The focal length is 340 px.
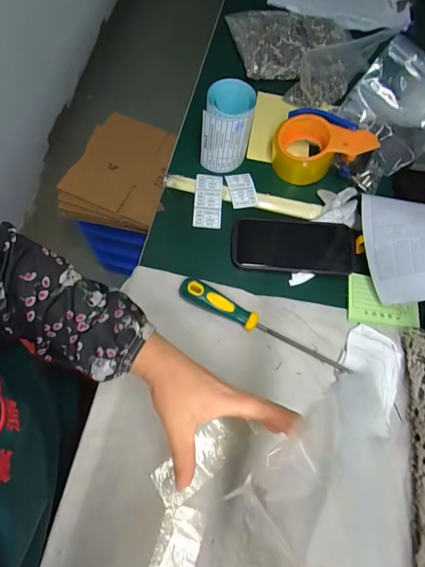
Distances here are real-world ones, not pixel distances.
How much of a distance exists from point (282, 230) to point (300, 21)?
0.46 metres

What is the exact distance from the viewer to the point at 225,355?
43.1cm

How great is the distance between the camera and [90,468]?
0.37m

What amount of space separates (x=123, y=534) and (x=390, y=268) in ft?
1.42

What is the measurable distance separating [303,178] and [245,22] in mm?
357

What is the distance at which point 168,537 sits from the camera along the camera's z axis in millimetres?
355

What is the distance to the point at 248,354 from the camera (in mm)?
431

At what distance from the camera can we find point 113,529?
0.36 m

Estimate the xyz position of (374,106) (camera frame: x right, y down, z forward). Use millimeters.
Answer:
(255, -278, 529)

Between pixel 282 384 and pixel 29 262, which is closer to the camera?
pixel 29 262

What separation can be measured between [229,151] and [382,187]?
10.06 inches

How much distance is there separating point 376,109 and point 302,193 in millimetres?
173

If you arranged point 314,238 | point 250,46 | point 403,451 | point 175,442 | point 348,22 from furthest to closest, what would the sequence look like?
1. point 348,22
2. point 250,46
3. point 314,238
4. point 403,451
5. point 175,442

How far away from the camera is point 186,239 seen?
0.49 m

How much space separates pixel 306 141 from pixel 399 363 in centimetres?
37.0

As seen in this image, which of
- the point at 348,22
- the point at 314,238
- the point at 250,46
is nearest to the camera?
the point at 314,238

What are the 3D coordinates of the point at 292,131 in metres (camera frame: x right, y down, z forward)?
(0.122, -0.233, 0.514)

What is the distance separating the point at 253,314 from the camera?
1.408 ft

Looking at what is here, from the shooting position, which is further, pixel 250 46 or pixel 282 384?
pixel 250 46

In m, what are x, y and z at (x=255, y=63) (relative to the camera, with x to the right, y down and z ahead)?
(0.077, -0.393, 0.599)

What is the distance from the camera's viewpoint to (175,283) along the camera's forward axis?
17.57 inches

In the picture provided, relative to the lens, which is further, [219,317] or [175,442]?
[219,317]

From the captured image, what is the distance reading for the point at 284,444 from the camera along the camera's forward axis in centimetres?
39.7
